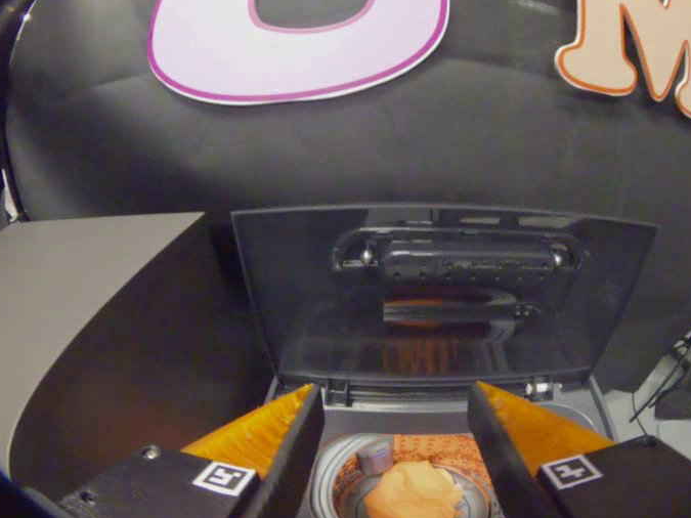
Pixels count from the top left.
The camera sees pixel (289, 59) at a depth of 30.8 cm.
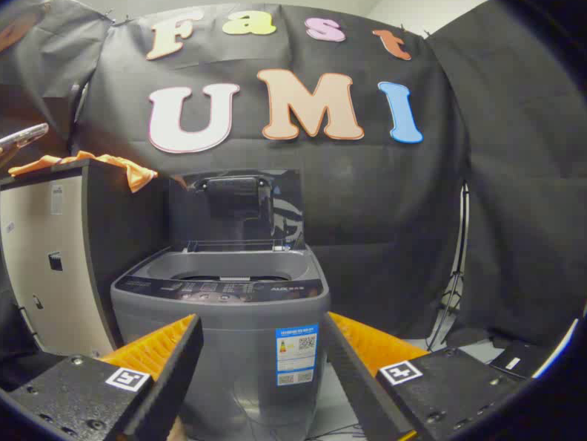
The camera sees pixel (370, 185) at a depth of 70.3 cm.
